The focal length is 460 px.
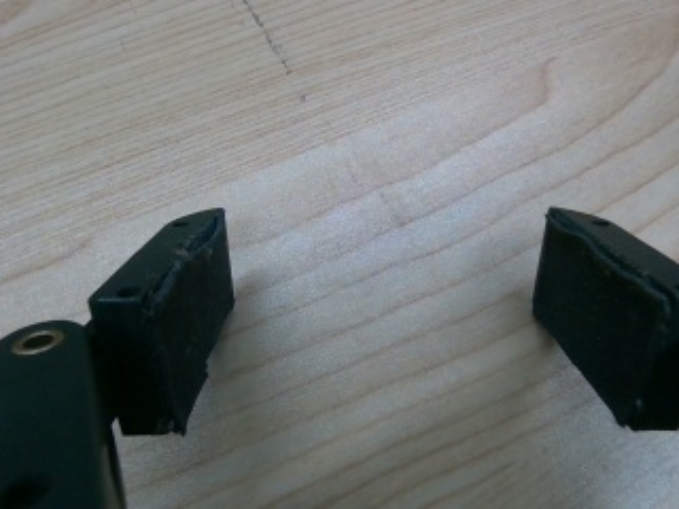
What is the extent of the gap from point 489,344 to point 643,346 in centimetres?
3.5

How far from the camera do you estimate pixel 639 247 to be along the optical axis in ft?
0.247

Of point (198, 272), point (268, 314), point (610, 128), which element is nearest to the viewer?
point (198, 272)

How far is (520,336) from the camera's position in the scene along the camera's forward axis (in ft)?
0.327

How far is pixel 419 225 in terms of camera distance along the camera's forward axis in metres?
0.112

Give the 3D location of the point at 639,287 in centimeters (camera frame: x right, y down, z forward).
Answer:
(4.5, 0.5, 6.7)

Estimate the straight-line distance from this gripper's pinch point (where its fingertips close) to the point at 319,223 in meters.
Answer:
0.014

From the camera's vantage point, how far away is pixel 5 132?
0.410 ft

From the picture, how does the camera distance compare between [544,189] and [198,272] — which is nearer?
[198,272]

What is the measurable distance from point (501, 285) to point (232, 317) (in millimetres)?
61

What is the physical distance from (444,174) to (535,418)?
6.1 centimetres

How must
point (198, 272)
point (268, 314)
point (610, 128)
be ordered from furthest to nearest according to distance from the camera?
point (610, 128) → point (268, 314) → point (198, 272)

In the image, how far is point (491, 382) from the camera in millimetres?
96

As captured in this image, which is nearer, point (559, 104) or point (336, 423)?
point (336, 423)

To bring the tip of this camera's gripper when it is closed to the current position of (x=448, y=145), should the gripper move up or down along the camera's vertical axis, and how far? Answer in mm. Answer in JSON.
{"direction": "up", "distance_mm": 25}

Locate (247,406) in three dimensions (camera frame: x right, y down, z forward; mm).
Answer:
(-19, 31, 94)

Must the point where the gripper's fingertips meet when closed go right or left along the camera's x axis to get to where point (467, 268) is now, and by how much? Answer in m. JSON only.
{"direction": "right", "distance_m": 0.022}

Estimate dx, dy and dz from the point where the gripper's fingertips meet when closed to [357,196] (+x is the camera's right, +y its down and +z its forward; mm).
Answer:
(-4, -10, 8)

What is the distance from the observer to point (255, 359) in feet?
0.323

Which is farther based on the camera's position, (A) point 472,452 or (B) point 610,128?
(B) point 610,128

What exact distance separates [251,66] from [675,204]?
0.121m

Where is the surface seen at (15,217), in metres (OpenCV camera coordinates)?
(-0.079, -0.009, 0.114)

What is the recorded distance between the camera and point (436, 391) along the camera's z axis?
0.312ft

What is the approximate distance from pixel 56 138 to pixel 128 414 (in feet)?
0.292

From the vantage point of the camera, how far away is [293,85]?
0.431ft

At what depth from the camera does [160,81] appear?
13.2cm

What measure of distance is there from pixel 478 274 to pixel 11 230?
0.112 m
